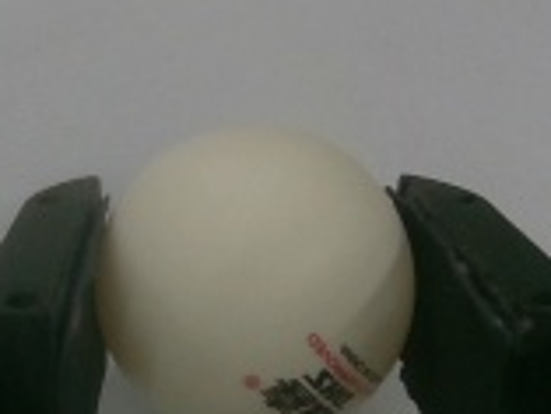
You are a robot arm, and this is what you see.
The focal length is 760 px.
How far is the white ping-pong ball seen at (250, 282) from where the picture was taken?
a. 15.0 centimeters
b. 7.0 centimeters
b.
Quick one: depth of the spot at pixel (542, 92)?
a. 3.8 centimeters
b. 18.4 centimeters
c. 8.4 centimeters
b.
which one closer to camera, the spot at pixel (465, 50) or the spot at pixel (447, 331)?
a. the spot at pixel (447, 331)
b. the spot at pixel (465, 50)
a.
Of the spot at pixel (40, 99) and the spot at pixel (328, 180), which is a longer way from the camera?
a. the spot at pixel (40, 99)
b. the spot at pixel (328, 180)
a.
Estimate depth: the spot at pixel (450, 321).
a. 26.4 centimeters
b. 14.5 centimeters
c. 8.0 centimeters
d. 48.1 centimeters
c.
